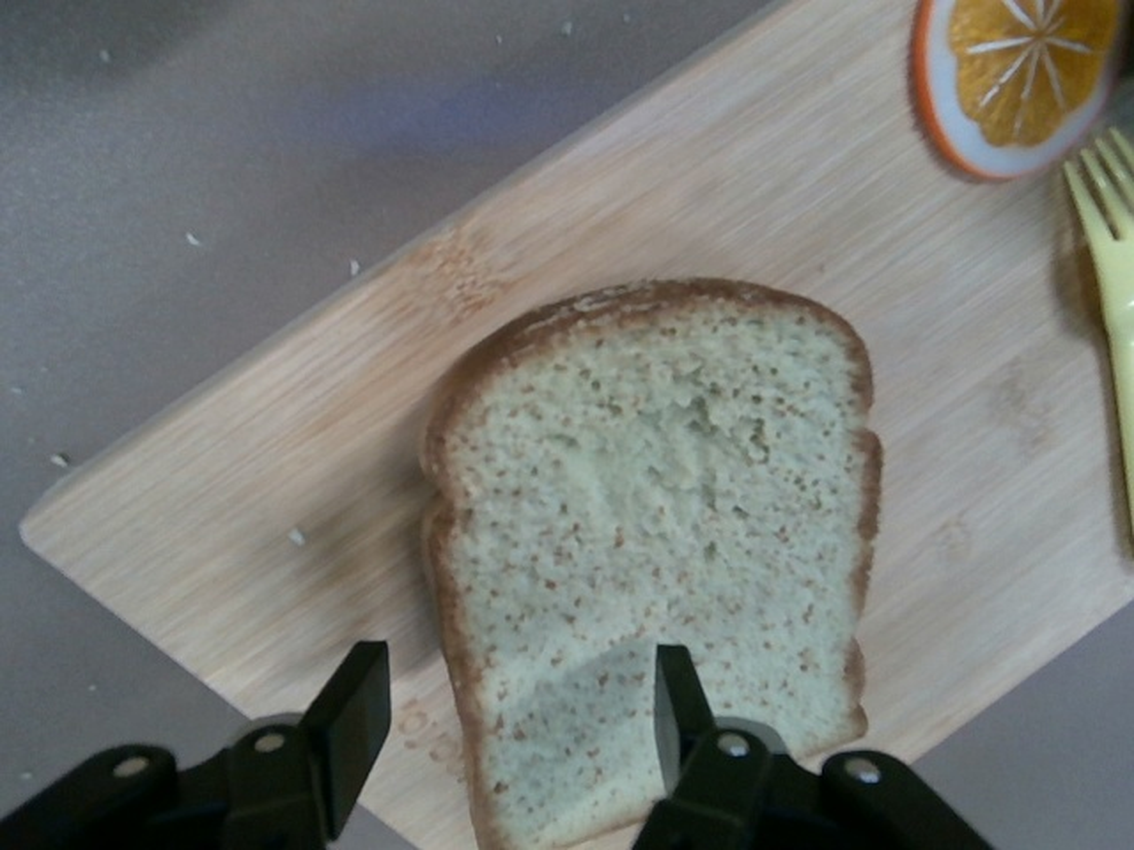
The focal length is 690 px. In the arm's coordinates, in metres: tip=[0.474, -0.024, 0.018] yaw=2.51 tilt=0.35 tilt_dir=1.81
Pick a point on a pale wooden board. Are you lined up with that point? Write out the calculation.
Pale wooden board: at (319, 459)
Spot straight below the gripper: (526, 677)
Offset right in the image ≈ -0.040 m
Offset up in the image ≈ 0.058 m
Image right, in the arm's axes = (cos(yaw), sin(yaw)) = (cos(2.51), sin(2.51)) = (-0.807, 0.590)
Image up, in the arm's axes = (-sin(yaw), cos(yaw)) = (-0.590, -0.807)
Move = offset right × image right + offset up × image up = -0.040 × (-0.807, 0.590) + 0.058 × (-0.590, -0.807) = (-0.002, -0.070) m
Goal = tip + move = (0.474, -0.024) + (-0.002, -0.070) = (0.472, -0.094) m
Length of the move = √((-0.002)² + (-0.070)²) = 0.070 m
Lined up (within 0.02 m)? 0.070 ≥ 0.02, so no
